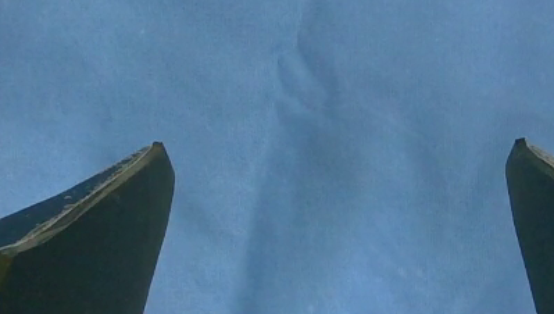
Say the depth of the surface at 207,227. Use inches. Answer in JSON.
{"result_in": 9.8}
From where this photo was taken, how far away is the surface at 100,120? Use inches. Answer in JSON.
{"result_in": 9.6}
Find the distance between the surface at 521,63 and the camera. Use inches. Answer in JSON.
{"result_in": 9.9}
